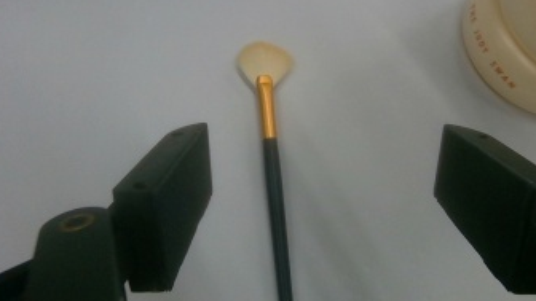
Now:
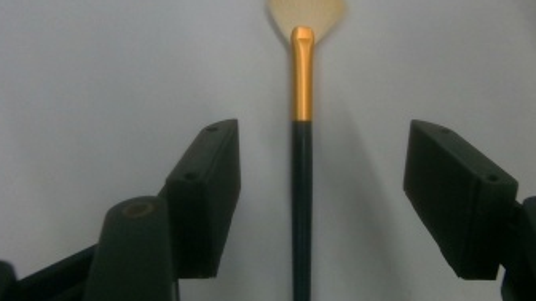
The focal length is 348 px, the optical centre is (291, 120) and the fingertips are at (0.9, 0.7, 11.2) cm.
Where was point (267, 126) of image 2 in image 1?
[242, 148]
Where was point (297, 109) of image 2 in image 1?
[265, 131]
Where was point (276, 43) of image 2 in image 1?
[245, 89]
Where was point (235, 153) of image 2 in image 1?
[203, 158]
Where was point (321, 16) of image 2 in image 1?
[276, 68]
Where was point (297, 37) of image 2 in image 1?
[260, 82]
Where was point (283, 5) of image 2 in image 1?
[248, 62]
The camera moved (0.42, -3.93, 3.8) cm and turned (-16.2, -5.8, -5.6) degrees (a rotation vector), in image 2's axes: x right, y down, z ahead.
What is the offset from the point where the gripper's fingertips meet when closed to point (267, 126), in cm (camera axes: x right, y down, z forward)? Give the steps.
Match in image 1: (242, 148)
Lens distortion: small
Corrected for the turn = (242, 148) rotated by (16.2, 5.8, 5.6) degrees = (279, 46)
Parallax in y = 46 − 126 = -80 px
Pixels from centre = 46 − 120 = -74 px
Depth = (focal length × move down − pixels from centre × move ahead) / parallax = (348 × (-3.93) − (-74) × 3.8) / (-80) = (-1367.64 − (-281.2)) / (-80) = -1086.44 / (-80) = 13.6 cm
Right of the camera = (x − centre x) × depth / focal length = (267 − 291) × 13.6 / 348 = -0.9 cm
Down from the camera = (y − centre y) × depth / focal length = (126 − 120) × 13.6 / 348 = 0.2 cm
Offset = (right, down, depth) − fingertips = (-0.9, 0.2, 13.6) − (0.9, 0.7, 11.2) = (-1.8, -0.5, 2.4) cm
Between the fingers? no
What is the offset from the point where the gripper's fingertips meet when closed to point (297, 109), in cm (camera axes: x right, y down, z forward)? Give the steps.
Match in image 1: (265, 131)
Lens distortion: small
Corrected for the turn = (265, 131) rotated by (16.2, 5.8, 5.6) degrees = (304, 30)
Parallax in y = 30 − 109 = -79 px
Pixels from centre = 30 − 120 = -90 px
Depth = (focal length × move down − pixels from centre × move ahead) / parallax = (348 × (-3.93) − (-90) × 3.8) / (-79) = (-1367.64 − (-342)) / (-79) = -1025.64 / (-79) = 13.0 cm
Right of the camera = (x − centre x) × depth / focal length = (297 − 291) × 13.0 / 348 = 0.2 cm
Down from the camera = (y − centre y) × depth / focal length = (109 − 120) × 13.0 / 348 = -0.4 cm
Offset = (right, down, depth) − fingertips = (0.2, -0.4, 13.0) − (0.9, 0.7, 11.2) = (-0.7, -1.1, 1.8) cm
Between the fingers? no
